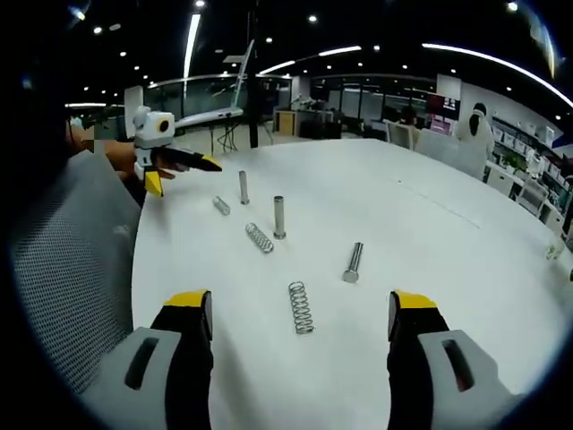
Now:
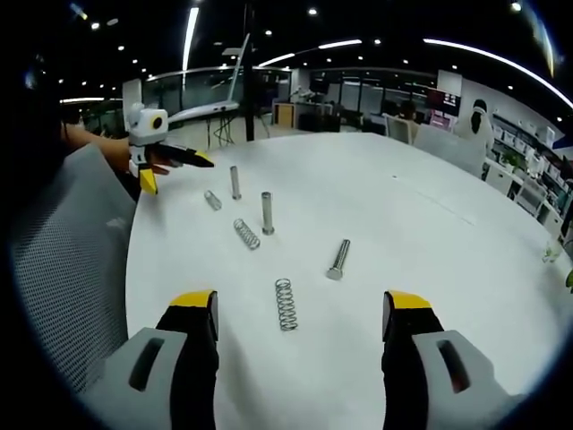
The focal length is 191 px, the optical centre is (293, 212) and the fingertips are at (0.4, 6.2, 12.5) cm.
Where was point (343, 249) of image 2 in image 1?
[357, 252]
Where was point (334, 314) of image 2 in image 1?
[348, 317]
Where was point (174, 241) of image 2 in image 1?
[181, 246]
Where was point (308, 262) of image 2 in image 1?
[322, 266]
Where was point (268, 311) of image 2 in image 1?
[282, 314]
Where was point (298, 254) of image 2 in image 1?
[311, 258]
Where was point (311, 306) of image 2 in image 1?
[326, 309]
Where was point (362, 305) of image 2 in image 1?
[375, 308]
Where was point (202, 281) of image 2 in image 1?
[209, 285]
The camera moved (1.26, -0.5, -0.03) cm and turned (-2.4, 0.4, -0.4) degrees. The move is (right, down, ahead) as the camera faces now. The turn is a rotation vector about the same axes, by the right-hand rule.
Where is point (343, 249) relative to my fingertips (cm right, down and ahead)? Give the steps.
Same point in image 1: (357, 252)
Lens distortion: too large to triangulate
Depth by eye: about 22.2 cm
Right of the camera: about 6.0 cm
Down from the camera: about 4.5 cm
From the fingertips = (right, down, depth) - fingertips = (6.0, 4.5, 22.2) - (0.4, 6.2, 12.5) = (5.6, -1.7, 9.7) cm
Between the fingers? no
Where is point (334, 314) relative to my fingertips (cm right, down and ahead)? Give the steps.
Same point in image 1: (348, 317)
Lens distortion: too large to triangulate
Depth by eye: about 15.8 cm
Right of the camera: about 3.8 cm
Down from the camera: about 9.7 cm
From the fingertips = (right, down, depth) - fingertips = (3.8, 9.7, 15.8) - (0.4, 6.2, 12.5) = (3.4, 3.5, 3.3) cm
Between the fingers? no
